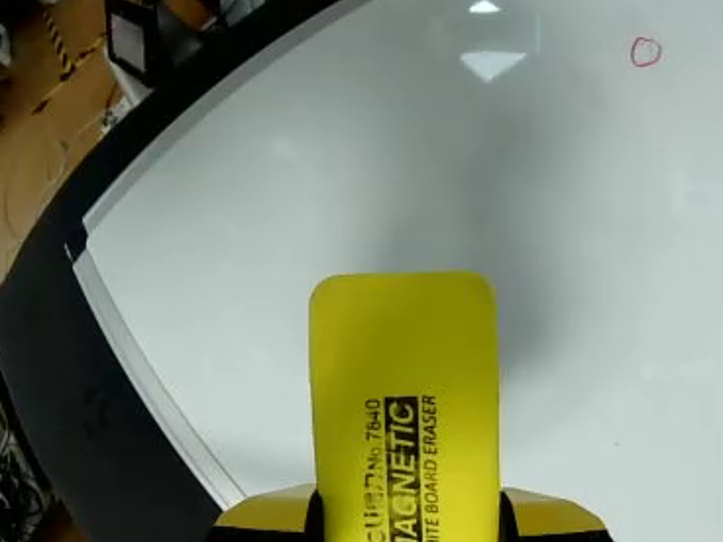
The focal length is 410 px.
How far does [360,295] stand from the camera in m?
0.10

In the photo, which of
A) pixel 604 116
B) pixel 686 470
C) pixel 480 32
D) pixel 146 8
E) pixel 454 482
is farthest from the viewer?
pixel 146 8

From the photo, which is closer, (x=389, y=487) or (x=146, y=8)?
(x=389, y=487)

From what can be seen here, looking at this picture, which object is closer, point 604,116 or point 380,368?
point 380,368

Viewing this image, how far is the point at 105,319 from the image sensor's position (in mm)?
218

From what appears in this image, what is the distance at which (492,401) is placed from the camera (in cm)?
8.7

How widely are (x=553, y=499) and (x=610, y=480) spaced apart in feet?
0.41

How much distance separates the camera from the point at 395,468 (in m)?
0.09

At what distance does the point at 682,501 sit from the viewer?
0.491ft

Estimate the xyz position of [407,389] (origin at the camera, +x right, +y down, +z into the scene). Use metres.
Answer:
(0.010, 0.027, 0.090)

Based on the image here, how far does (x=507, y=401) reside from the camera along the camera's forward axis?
0.18 m

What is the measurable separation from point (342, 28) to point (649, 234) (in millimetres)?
220

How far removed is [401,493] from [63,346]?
255 mm

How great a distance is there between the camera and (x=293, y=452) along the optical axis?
0.19 m

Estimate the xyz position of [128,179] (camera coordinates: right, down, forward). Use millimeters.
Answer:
(-152, -62, 235)

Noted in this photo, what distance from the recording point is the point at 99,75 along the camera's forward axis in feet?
4.08

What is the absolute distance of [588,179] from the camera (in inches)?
7.61

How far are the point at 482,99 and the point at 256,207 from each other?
5.36 inches

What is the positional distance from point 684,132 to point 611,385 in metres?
0.17

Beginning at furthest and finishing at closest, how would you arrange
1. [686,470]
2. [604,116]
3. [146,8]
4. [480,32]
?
[146,8]
[480,32]
[604,116]
[686,470]

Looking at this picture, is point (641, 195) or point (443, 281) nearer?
point (443, 281)

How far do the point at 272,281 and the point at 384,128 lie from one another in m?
0.10

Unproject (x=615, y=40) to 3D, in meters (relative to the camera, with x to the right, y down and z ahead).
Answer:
(0.163, -0.163, 0.209)
